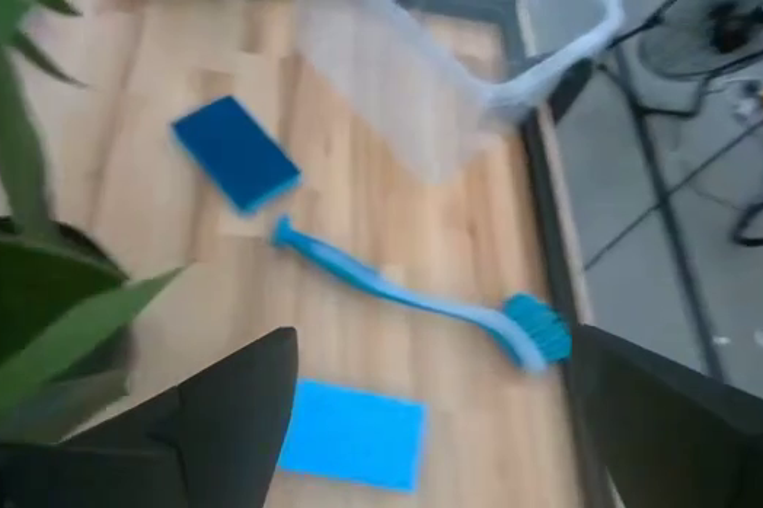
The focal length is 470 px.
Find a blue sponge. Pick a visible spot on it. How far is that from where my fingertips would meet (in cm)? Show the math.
Where the fingertips would meet: pixel (439, 344), depth ≈ 10.9 cm
Blue sponge: pixel (243, 160), depth ≈ 40.8 cm
Forward = object depth − fingertip depth = 40.8 − 10.9 = 29.9 cm
Right of the fingertips ≈ -14.0 cm
Down from the fingertips ≈ -10.9 cm
Total distance = √(forward² + right² + down²) = √(29.9² + (-14.0)² + (-10.9)²) = 34.8 cm
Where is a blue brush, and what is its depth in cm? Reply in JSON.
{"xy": [524, 326], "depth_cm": 38.2}
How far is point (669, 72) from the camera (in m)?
1.780
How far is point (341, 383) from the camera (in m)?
0.363
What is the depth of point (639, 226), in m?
1.596
